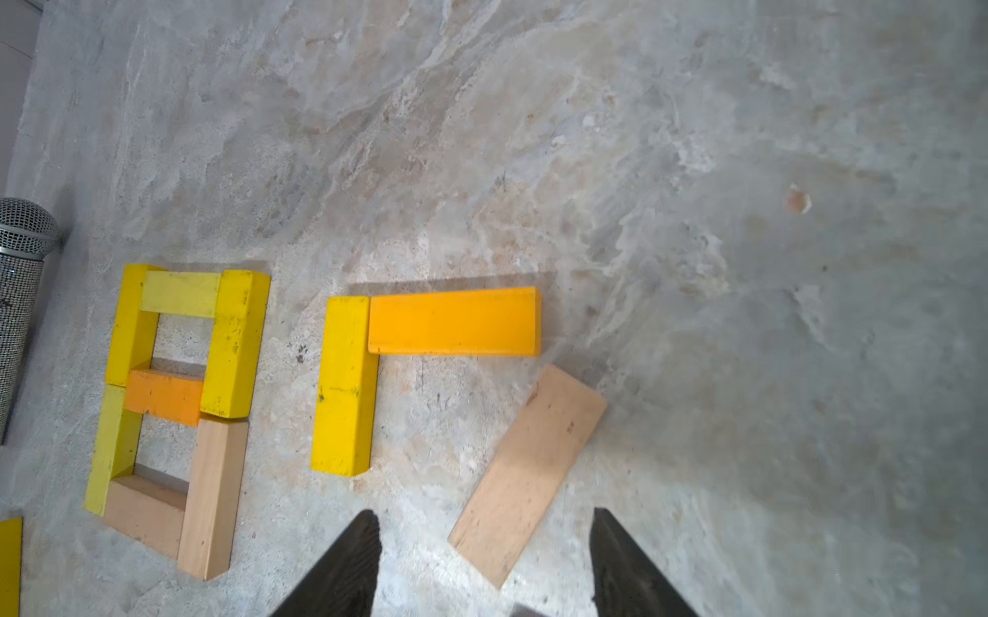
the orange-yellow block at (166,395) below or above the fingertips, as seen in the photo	above
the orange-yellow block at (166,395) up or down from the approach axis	down
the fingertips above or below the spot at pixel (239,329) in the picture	below
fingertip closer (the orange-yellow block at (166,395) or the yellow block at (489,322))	the yellow block
